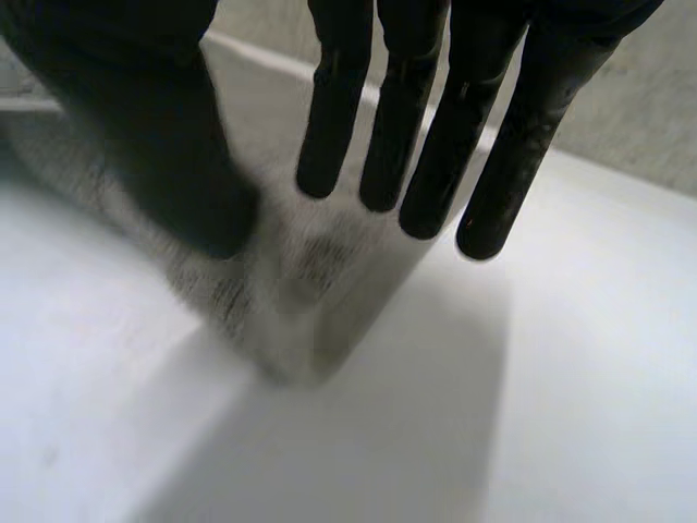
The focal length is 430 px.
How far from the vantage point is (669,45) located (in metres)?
0.481

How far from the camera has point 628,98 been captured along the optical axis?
1.691 ft

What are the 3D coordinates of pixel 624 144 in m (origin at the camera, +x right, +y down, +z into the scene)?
(0.354, -0.144, 0.537)

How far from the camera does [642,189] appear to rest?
0.497 meters

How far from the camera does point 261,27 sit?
650 mm

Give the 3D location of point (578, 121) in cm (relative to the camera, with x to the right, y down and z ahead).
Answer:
(30.1, -17.5, 54.7)

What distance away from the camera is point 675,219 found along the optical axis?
0.445 metres

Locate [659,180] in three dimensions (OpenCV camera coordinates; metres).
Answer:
(0.400, -0.099, 0.539)

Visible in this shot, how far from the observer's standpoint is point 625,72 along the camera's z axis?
0.506 meters

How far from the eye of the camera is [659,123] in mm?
514

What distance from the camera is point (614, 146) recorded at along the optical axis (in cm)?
54.3

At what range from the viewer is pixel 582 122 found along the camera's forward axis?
0.546 meters

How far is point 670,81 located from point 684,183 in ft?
0.418
